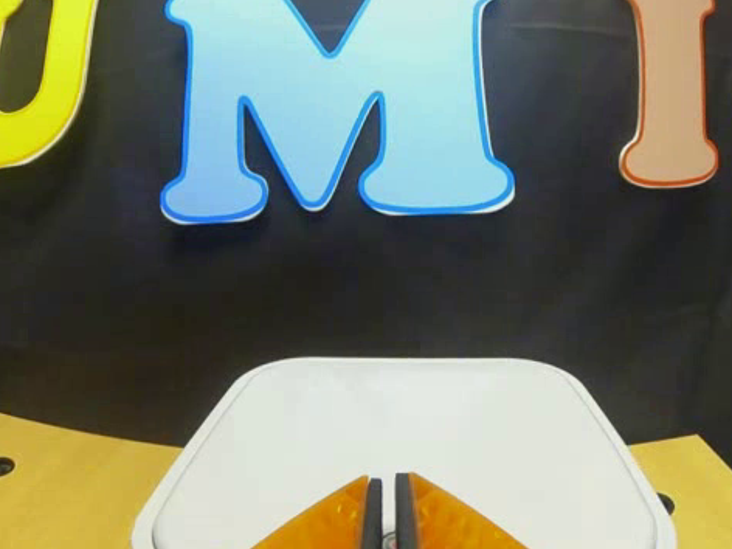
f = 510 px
So is the spot at x=549, y=45 further from the camera than 20 cm, would you say?
a. Yes
b. No
Answer:
a
Say how far the spot at x=5, y=101 is from the spot at x=151, y=76.
a. 9.7 cm
b. 4.4 cm
c. 21.3 cm
d. 47.0 cm
Answer:
c
What's the distance to the spot at x=450, y=6 from the camera position?
a. 42.0 cm
b. 78.0 cm
Answer:
a
In three-dimensional space, how far apart are the spot at x=82, y=315 and the spot at x=93, y=222?
a. 27.6 cm
b. 56.3 cm
c. 114.8 cm
d. 13.5 cm
Answer:
d
